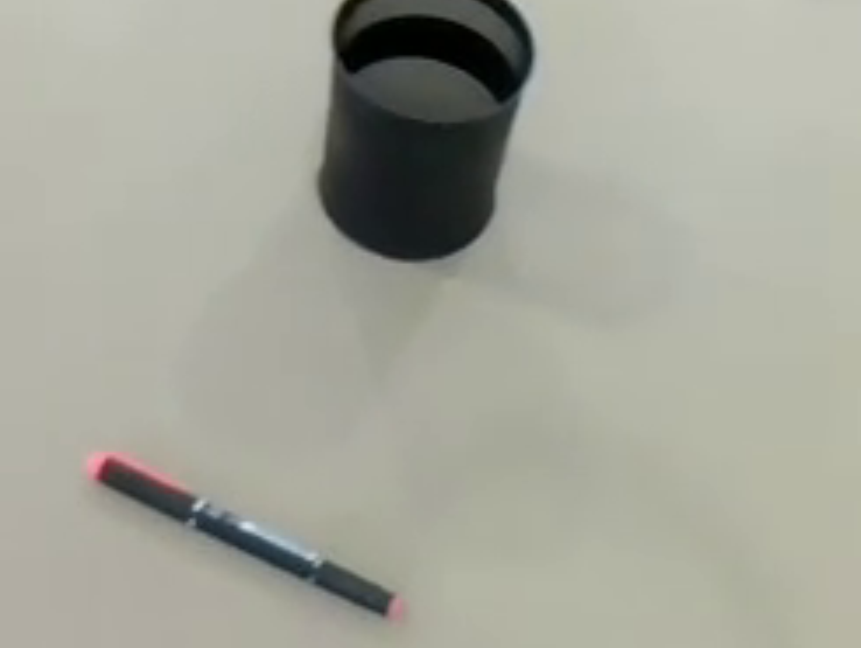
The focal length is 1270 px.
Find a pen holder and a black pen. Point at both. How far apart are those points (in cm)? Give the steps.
Pen holder: at (432, 50), depth ≈ 52.9 cm
Black pen: at (106, 464), depth ≈ 49.9 cm
Difference in the image plane ≈ 22.2 cm
Depth difference = 52.9 - 49.9 = 3.0 cm
Total distance = sqrt(difference in the image plane^2 + depth difference^2) = sqrt(22.2^2 + 3.0^2) = 22.4 cm
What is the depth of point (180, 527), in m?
0.502
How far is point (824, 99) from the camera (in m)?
0.629
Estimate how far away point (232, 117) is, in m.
0.583
